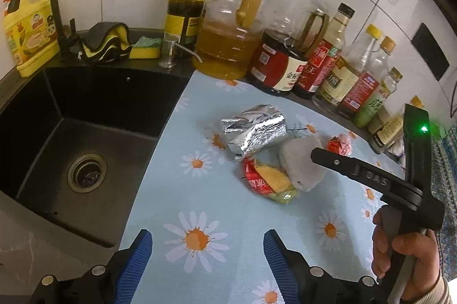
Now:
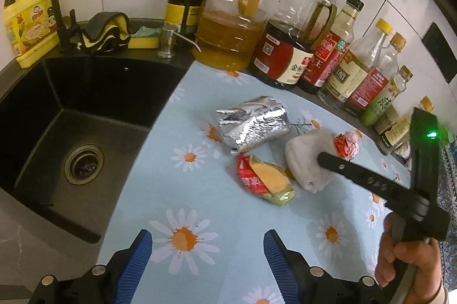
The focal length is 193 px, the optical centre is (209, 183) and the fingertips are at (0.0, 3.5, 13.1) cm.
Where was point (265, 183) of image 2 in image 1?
[269, 184]
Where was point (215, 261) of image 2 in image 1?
[226, 258]
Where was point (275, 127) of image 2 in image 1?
[274, 133]
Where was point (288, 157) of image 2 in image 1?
[288, 160]
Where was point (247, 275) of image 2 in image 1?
[255, 270]
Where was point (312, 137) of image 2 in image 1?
[309, 141]
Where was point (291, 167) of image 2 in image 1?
[291, 169]
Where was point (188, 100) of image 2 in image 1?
[192, 110]
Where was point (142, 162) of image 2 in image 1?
[153, 170]
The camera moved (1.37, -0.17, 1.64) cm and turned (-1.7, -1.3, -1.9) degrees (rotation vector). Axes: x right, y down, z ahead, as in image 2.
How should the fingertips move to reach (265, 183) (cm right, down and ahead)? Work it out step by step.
In image 1: (269, 184)
Lens distortion: small
With the camera's turn undone = (269, 184) rotated by (1.7, 1.3, 1.9) degrees = (274, 180)
Shift in x = 274 - 265 = 9 px, too small to triangulate
Depth by eye ≈ 19.8 cm
Right of the camera ≈ 5.9 cm
Down from the camera ≈ -0.1 cm
From the fingertips = (right, down, depth) - fingertips = (5.9, -0.1, 19.8) - (0.0, 3.5, 13.1) = (5.9, -3.6, 6.7) cm
Between the fingers? no
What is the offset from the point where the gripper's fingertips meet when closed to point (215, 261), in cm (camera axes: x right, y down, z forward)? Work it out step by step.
In image 1: (226, 258)
Lens distortion: small
With the camera's turn undone = (226, 258) rotated by (1.7, 1.3, 1.9) degrees = (228, 252)
Shift in x = 228 - 215 = 13 px
Pixels from centre = 228 - 209 = 19 px
Depth = (focal length * move right - pixels from centre * move ahead) / shift = (193 * 1.37 - 19 * 1.64) / 13 = (264.41 - 31.16) / 13 = 233.25 / 13 = 17.9 cm
Right of the camera ≈ 0.6 cm
Down from the camera ≈ 7.6 cm
From the fingertips = (right, down, depth) - fingertips = (0.6, 7.6, 17.9) - (0.0, 3.5, 13.1) = (0.6, 4.1, 4.8) cm
Between the fingers? no
